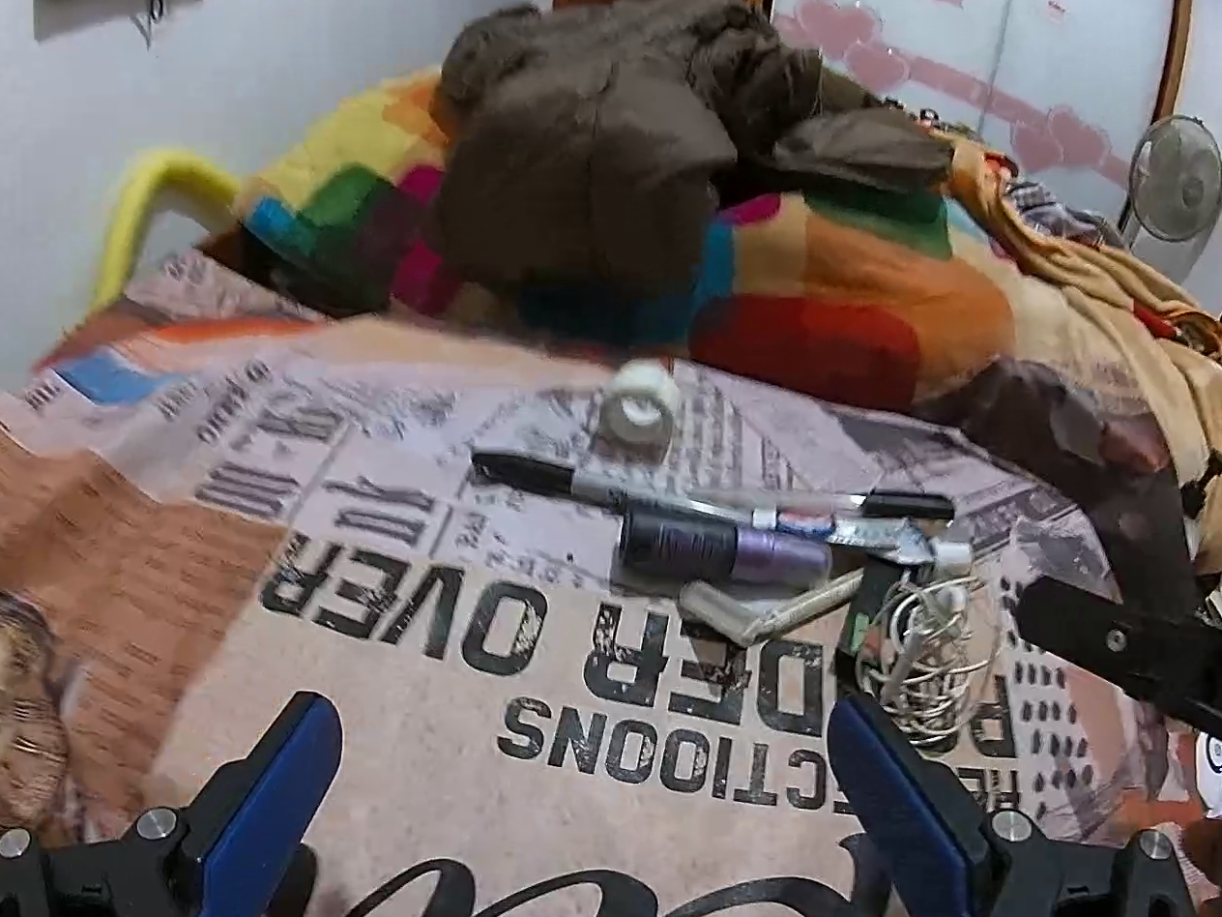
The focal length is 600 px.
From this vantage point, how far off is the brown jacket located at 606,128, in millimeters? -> 281
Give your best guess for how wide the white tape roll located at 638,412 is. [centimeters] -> 3.6
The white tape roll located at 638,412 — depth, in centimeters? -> 27.7
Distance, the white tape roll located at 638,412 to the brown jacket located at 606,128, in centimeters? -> 17.3
